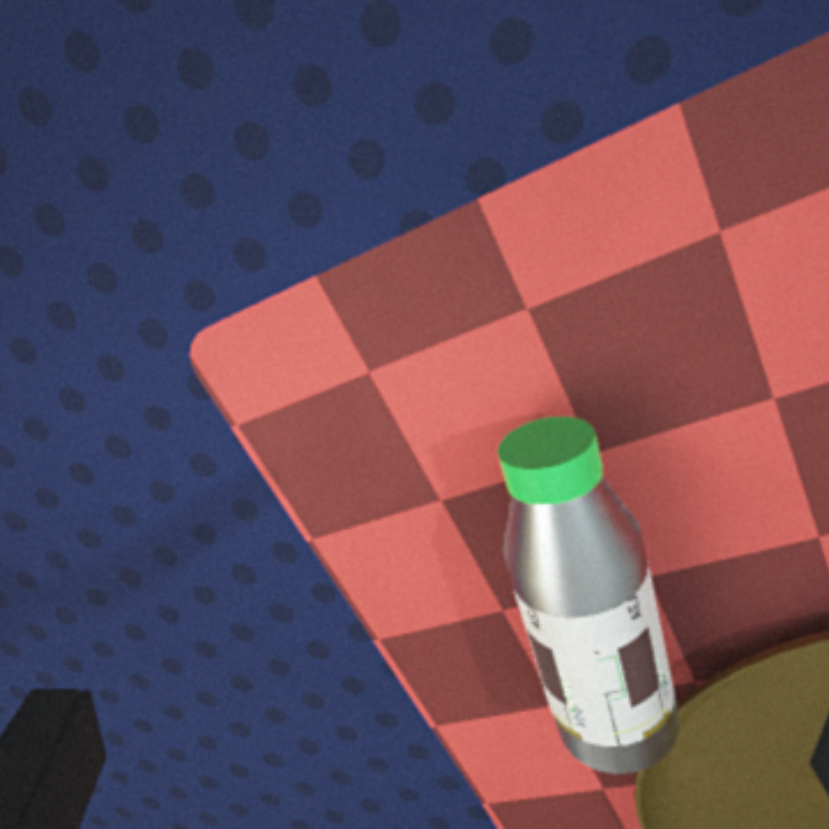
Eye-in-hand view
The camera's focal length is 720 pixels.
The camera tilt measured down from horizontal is 59 degrees.
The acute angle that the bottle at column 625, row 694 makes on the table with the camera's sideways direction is 73 degrees.
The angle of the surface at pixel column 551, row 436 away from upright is 0 degrees.
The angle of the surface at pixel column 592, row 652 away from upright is 88 degrees.
